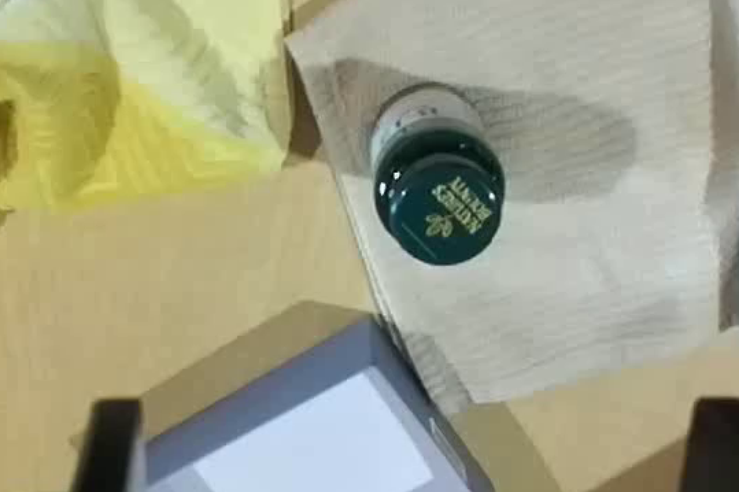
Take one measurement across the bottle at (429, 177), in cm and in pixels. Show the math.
Physical size ≈ 4.6 cm
Endpoints: (375, 202), (490, 150)
Apparent size = √((490 - 375)² + (202 - 150)²) = 126 px
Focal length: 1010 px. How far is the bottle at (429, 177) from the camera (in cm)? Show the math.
Distance = focal length · physical size / apparent size = 1010 · 4.6 / 126 = 36.9 cm
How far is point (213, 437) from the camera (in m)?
0.520
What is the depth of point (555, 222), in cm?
46.7
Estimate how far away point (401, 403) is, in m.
0.482
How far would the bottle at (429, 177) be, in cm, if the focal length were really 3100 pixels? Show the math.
Distance = focal length · physical size / apparent size = 3100 · 4.6 / 126 = 113.2 cm
